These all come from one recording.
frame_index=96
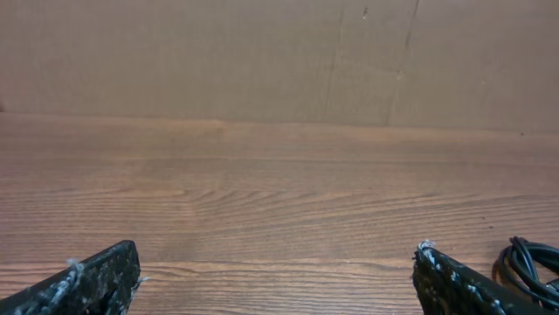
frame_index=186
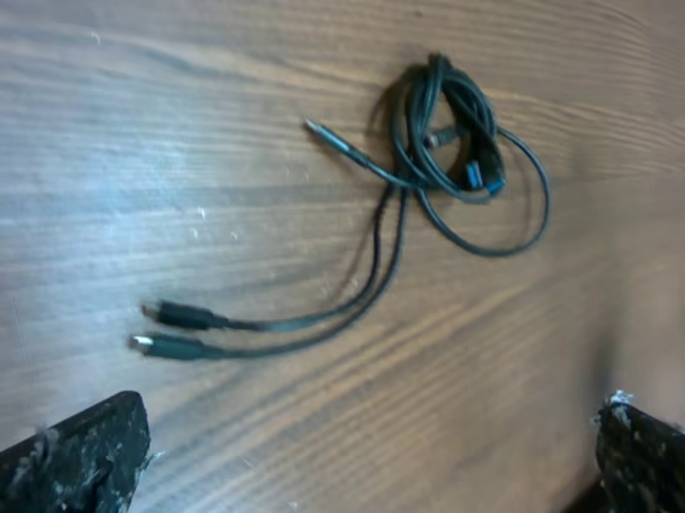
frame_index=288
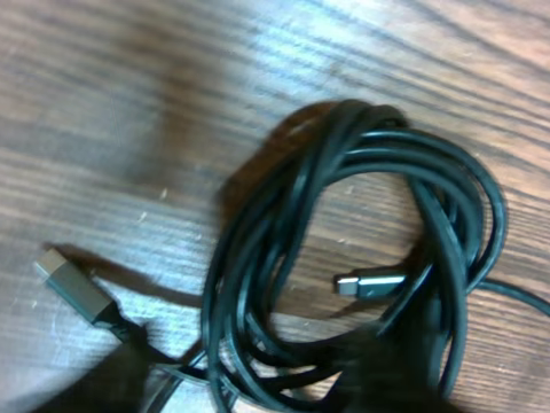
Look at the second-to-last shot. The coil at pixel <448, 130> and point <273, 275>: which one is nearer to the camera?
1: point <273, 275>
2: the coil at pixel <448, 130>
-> 1
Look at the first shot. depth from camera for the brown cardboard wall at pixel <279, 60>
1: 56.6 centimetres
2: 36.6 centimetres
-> 1
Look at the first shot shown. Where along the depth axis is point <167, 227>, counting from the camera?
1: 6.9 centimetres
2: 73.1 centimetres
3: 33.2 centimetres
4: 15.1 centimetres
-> 3
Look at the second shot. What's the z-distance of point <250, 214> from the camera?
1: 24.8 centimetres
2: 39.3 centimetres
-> 1
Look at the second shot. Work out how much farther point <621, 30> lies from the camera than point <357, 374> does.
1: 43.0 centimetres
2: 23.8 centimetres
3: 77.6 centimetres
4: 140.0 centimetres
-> 2
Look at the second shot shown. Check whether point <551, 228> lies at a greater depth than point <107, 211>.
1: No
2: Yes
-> 2
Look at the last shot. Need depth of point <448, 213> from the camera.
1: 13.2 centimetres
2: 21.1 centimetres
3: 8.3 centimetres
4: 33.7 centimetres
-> 1
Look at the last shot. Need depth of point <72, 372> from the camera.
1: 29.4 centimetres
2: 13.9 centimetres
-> 2
